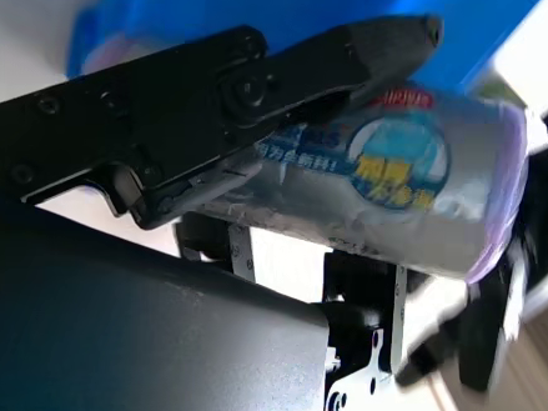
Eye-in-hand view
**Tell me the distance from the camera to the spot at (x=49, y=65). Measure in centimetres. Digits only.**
24.3

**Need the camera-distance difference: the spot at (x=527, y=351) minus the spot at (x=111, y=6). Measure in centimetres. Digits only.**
202.2

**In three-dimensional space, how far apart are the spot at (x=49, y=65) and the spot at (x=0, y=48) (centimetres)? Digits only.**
2.2

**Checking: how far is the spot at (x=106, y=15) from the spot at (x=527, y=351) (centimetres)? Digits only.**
250.3

